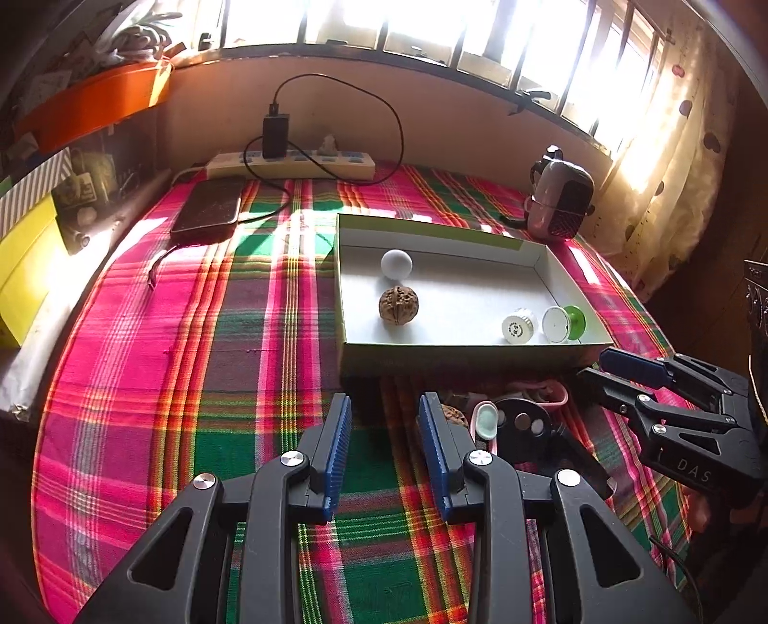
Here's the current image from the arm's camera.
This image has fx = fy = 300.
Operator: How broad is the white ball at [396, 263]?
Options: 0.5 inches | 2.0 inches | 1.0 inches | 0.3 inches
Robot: 1.0 inches
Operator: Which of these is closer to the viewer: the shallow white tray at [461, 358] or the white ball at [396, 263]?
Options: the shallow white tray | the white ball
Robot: the shallow white tray
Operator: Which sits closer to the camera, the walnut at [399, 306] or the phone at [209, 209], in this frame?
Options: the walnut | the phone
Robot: the walnut
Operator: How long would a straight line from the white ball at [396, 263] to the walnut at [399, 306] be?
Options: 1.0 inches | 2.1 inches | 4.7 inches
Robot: 2.1 inches
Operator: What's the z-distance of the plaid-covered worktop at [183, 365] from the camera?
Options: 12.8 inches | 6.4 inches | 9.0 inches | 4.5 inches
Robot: 6.4 inches
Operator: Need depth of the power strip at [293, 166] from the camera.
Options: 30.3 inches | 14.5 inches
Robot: 14.5 inches
